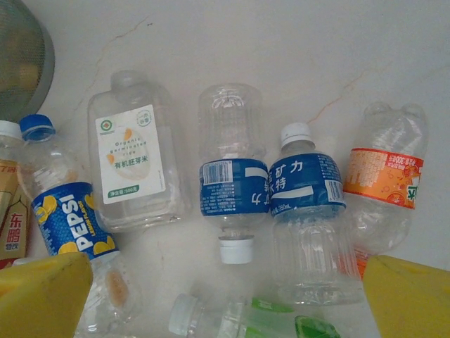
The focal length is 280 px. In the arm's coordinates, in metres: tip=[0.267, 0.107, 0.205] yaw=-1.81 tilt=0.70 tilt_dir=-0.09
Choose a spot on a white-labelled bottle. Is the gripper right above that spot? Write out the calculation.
White-labelled bottle: at (138, 181)
Where the gripper would land: (247, 246)
Error right in the image ≈ -0.099 m
Error up in the image ≈ 0.055 m
Image right, in the arm's axes = (cos(yaw), sin(yaw)) = (cos(-1.81), sin(-1.81)) = (-0.237, -0.972)
Image up, in the arm's axes = (-sin(yaw), cos(yaw)) = (0.972, -0.237)
Move = error right × image right + error up × image up = -0.099 × (-0.237, -0.972) + 0.055 × (0.972, -0.237) = (0.077, 0.083) m
New position = tip + move = (0.267, 0.107) + (0.077, 0.083) = (0.344, 0.190) m
Length of the move = √(0.077² + 0.083²) = 0.113 m
Lined up (within 0.02 m)? 0.113 ≥ 0.02, so no
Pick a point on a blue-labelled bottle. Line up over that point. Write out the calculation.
Blue-labelled bottle: at (233, 170)
Where the gripper would land: (247, 246)
Error right in the image ≈ -0.010 m
Error up in the image ≈ 0.061 m
Image right, in the arm's axes = (cos(yaw), sin(yaw)) = (cos(-1.81), sin(-1.81)) = (-0.237, -0.972)
Image up, in the arm's axes = (-sin(yaw), cos(yaw)) = (0.972, -0.237)
Move = error right × image right + error up × image up = -0.010 × (-0.237, -0.972) + 0.061 × (0.972, -0.237) = (0.062, -0.005) m
New position = tip + move = (0.267, 0.107) + (0.062, -0.005) = (0.329, 0.102) m
Length of the move = √(0.062² + (-0.005)²) = 0.062 m
Lined up before the move (within 0.02 m)? 0.062 ≥ 0.02, so no
